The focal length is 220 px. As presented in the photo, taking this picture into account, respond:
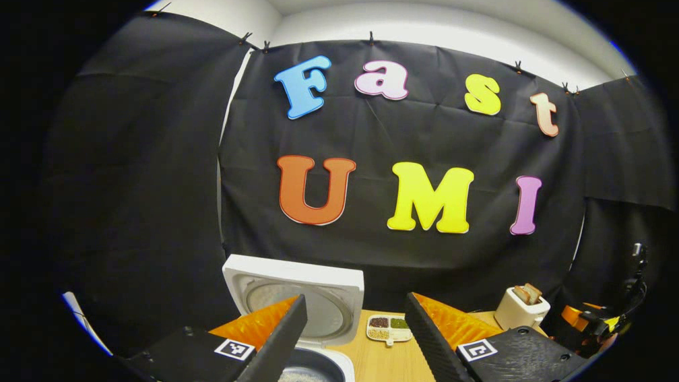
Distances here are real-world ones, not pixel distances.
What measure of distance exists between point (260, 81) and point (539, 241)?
58.68 inches

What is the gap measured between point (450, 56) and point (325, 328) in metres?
1.174

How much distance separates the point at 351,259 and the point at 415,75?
2.938 feet

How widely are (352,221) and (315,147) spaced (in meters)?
0.351

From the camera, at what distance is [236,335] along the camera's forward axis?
7.6 cm

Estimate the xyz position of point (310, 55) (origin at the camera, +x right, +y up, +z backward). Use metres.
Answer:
(-0.153, 0.710, -0.802)

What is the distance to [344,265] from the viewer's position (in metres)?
0.776

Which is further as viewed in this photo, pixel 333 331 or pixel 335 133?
pixel 335 133

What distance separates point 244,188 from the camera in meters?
0.833

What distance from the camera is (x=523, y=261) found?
0.614 metres

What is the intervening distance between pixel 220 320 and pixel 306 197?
2.611 ft

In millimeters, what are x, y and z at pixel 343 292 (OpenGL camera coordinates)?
(2, -160, -270)

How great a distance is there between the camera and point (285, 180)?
0.824m

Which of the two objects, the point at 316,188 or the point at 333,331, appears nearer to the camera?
the point at 333,331

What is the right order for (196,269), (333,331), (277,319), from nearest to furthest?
(277,319) < (333,331) < (196,269)

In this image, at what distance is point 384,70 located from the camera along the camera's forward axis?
761 millimetres

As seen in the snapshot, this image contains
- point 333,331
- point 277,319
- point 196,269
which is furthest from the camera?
point 196,269

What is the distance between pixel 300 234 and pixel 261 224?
17.0 centimetres

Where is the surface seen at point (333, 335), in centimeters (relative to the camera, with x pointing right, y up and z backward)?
(-2.0, -29.5, -30.9)

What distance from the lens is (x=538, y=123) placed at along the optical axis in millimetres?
622

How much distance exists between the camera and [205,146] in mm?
742

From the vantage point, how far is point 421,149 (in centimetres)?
75.9
